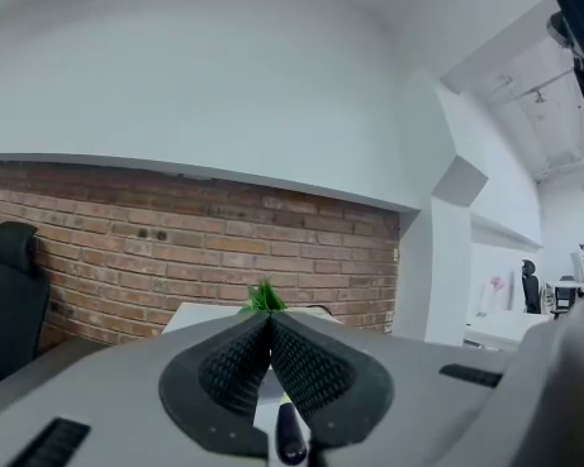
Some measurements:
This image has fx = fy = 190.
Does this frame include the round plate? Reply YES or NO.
NO
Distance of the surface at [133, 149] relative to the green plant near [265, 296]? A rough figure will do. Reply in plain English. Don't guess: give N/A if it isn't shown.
Measured in 3D, the distance from the green plant near [265, 296] to the surface at [133, 149] is 58 centimetres.
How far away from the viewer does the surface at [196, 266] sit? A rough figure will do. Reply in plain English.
Along the camera's viewing axis, the surface at [196, 266] is 60 centimetres out.
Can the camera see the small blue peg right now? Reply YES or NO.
NO
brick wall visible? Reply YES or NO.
YES
